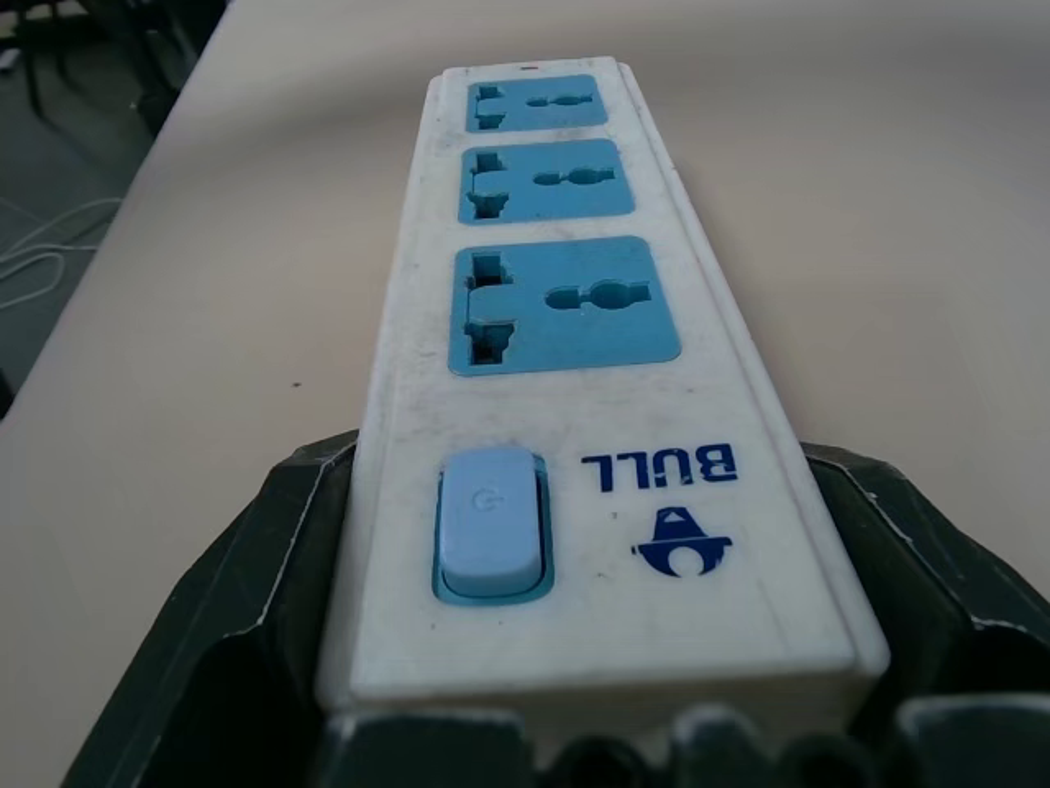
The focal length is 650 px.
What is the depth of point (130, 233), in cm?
21.4
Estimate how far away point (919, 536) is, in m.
0.06
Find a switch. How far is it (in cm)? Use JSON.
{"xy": [488, 524], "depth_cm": 6.7}
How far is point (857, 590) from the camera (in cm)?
6.4
